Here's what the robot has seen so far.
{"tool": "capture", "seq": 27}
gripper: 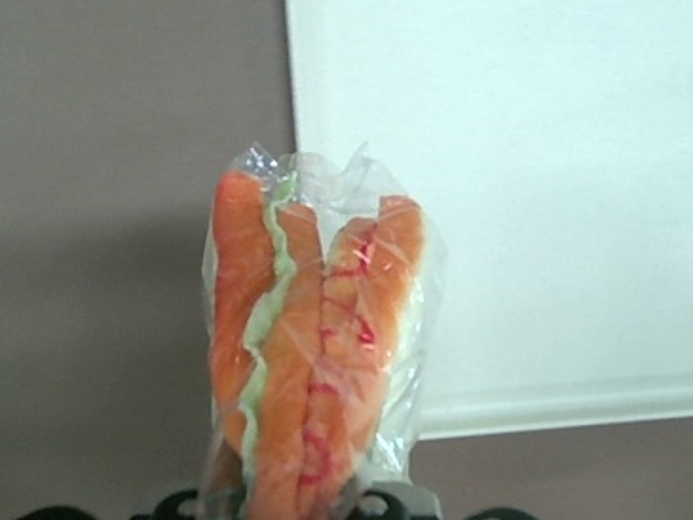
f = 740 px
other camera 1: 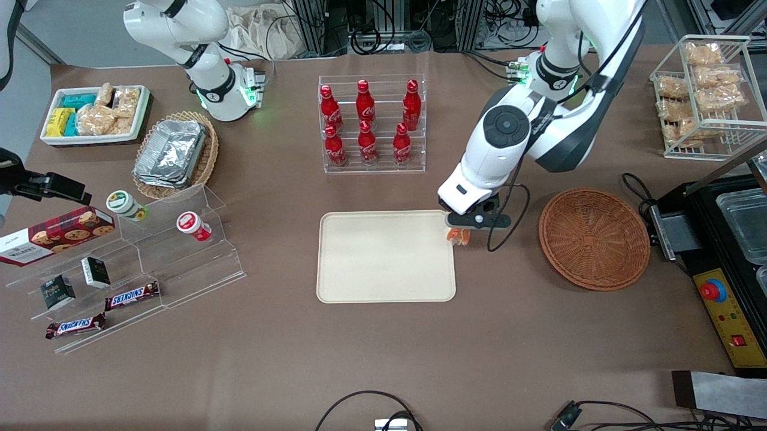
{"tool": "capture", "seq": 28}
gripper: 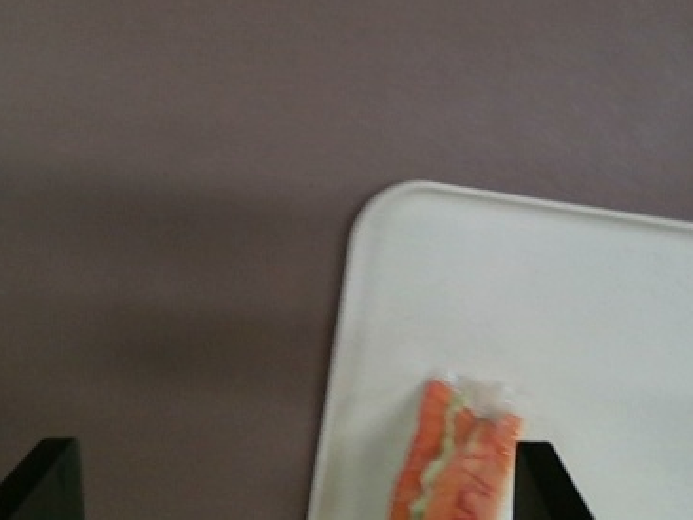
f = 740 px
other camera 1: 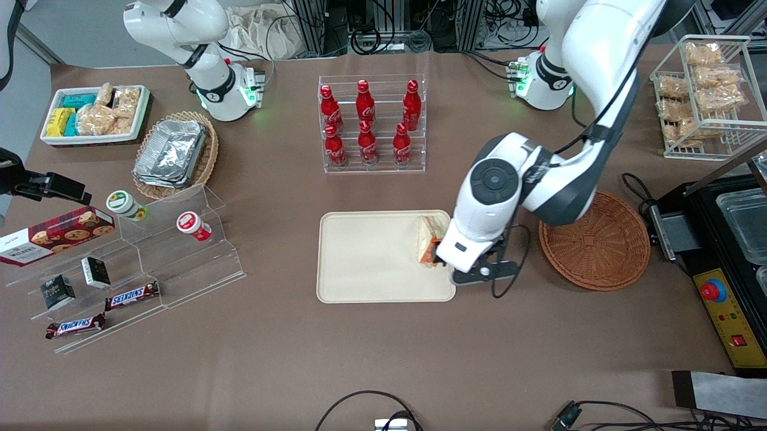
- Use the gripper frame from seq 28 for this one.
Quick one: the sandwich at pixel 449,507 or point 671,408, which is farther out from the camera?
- point 671,408
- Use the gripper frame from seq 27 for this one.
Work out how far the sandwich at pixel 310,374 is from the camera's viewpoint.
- 129 millimeters
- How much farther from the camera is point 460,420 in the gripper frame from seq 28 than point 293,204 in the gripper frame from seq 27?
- 183 millimeters
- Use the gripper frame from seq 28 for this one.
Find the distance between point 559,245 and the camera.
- 361 millimeters
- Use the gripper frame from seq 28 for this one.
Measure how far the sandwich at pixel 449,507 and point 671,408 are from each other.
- 138 millimeters
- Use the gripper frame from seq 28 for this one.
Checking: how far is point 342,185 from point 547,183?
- 101 millimeters
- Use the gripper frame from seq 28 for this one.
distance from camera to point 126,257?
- 372 millimeters
